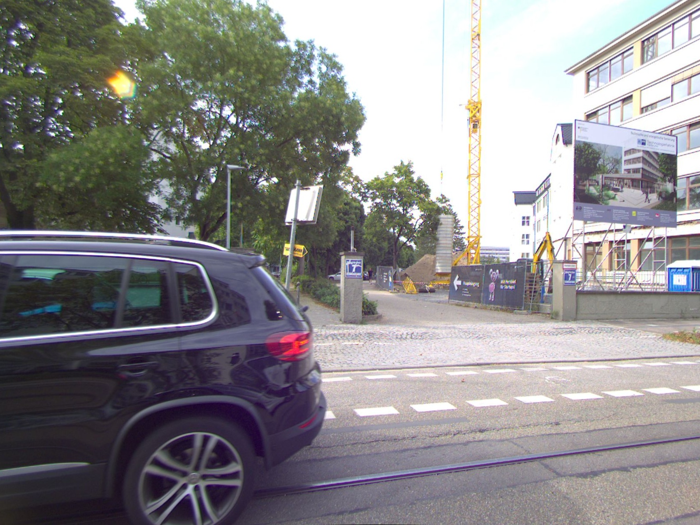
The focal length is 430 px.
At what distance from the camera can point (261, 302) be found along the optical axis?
8.88 ft

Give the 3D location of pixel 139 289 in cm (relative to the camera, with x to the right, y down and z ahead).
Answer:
(-127, 16, 271)

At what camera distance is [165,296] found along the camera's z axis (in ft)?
8.55

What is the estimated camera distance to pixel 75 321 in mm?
2950

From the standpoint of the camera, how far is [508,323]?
12.5m

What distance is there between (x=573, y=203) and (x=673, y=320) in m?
5.03

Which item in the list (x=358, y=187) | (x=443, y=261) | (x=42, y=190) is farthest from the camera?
(x=358, y=187)

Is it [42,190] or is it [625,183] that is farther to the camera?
[42,190]

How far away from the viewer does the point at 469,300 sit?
20340 millimetres

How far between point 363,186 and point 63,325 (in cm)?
3918

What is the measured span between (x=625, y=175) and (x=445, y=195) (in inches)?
1017

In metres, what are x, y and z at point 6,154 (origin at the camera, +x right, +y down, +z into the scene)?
(-15.25, -4.60, 20.32)

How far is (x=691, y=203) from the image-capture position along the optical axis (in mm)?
35192

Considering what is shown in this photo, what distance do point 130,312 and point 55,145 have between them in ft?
61.9

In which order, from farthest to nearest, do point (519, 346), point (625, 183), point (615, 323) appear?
point (625, 183) > point (615, 323) > point (519, 346)

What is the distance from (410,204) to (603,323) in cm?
2786

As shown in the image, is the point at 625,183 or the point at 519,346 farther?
the point at 625,183

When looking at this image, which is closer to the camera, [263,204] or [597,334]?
[597,334]

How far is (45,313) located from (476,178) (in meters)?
39.2

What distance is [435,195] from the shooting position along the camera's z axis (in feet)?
134

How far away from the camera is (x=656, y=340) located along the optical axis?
10.4 meters

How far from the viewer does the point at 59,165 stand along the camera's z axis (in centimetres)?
1567

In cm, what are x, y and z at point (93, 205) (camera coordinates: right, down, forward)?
(-1076, -229, 1898)
